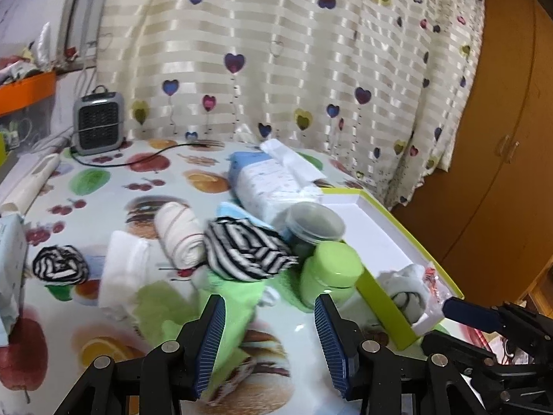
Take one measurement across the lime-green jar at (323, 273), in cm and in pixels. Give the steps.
True size: about 5.6 cm
Endpoints: (303, 265), (354, 287)
Apparent size = sqrt((354 - 303)^2 + (287 - 265)^2) = 56 px
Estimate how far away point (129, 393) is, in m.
0.062
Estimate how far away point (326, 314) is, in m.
0.101
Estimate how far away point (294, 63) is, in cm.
56.0
